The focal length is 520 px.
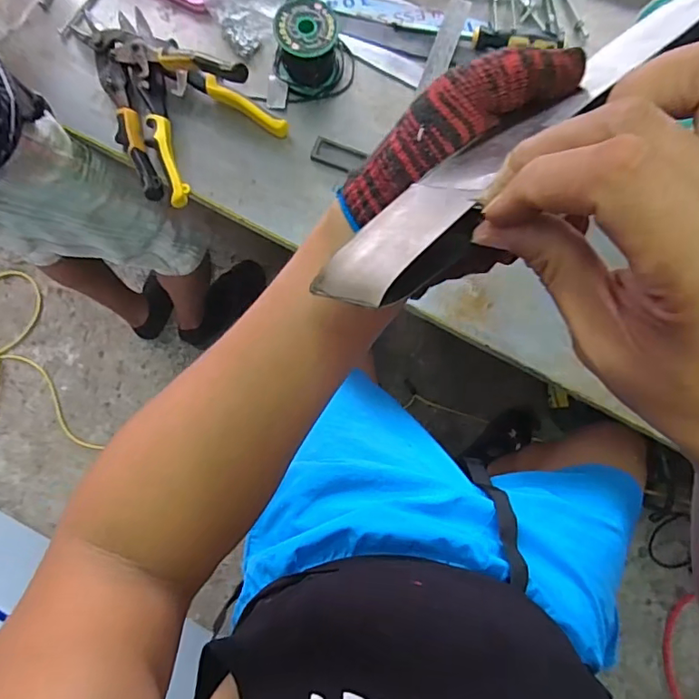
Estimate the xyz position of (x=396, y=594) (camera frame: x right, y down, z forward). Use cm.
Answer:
(3.6, 18.6, 38.1)

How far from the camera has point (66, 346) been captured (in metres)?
1.381

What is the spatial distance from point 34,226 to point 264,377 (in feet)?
1.924

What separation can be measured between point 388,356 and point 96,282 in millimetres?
658

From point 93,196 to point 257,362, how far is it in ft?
1.869

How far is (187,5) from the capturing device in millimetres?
668

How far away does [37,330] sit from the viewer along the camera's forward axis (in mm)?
1396

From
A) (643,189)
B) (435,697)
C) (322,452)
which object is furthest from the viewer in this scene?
(322,452)

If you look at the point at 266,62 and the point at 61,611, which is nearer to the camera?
the point at 61,611

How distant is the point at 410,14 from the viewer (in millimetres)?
656

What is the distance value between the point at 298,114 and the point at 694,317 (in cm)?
60.0

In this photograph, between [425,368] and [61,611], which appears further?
[425,368]

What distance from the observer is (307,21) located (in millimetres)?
592

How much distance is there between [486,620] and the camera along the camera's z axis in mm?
368

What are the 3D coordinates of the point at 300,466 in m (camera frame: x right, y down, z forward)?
(-0.048, 0.119, 0.520)

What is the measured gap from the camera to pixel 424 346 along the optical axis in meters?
1.311

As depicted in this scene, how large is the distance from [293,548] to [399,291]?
345 millimetres

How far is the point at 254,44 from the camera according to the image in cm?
65.2

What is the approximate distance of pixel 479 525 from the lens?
1.538ft

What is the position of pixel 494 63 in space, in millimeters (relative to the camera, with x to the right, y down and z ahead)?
(65, -127, 235)

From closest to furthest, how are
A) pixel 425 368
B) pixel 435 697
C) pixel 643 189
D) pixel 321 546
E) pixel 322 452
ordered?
pixel 643 189, pixel 435 697, pixel 321 546, pixel 322 452, pixel 425 368

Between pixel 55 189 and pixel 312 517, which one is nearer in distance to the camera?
pixel 312 517

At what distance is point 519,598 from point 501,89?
38.3 cm
